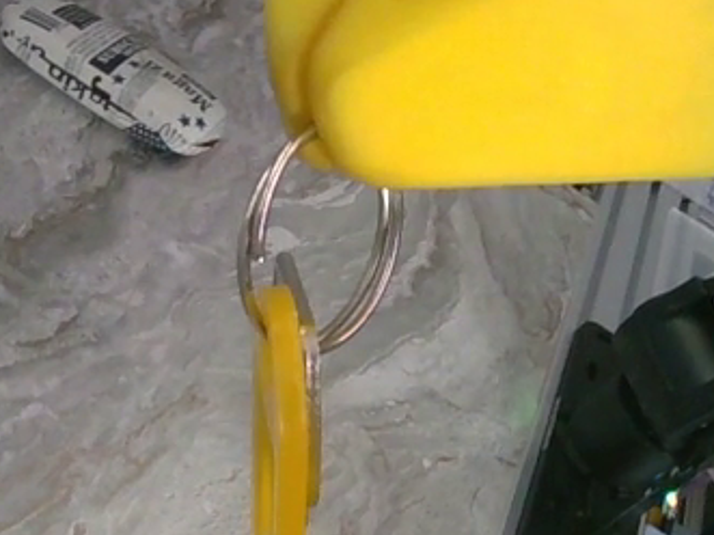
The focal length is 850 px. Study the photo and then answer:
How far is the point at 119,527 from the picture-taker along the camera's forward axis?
40.1 cm

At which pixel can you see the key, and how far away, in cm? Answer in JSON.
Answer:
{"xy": [283, 406], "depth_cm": 7.8}

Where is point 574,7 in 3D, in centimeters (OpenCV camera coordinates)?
(1.6, -1.9, 6.5)

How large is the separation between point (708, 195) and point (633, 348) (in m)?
0.35

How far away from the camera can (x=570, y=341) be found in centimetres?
60.8

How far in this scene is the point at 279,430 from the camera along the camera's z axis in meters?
0.08

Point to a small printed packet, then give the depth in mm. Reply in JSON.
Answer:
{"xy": [113, 72], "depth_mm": 527}

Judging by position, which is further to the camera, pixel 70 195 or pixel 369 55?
pixel 70 195

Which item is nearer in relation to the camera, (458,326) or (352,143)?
(352,143)

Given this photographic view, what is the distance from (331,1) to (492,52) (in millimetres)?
15

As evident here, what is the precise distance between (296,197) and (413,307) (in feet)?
0.36

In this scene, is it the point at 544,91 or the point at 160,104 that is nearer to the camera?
the point at 544,91

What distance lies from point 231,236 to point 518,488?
0.23 m

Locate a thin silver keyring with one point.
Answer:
(318, 242)

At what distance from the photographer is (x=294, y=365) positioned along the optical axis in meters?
0.08

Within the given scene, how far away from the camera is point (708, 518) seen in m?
0.56

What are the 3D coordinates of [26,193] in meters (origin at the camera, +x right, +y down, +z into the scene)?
(-0.199, -0.045, 0.493)

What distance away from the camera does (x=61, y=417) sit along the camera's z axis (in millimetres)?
422

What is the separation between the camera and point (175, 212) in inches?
20.97

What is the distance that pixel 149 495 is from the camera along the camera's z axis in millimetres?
417
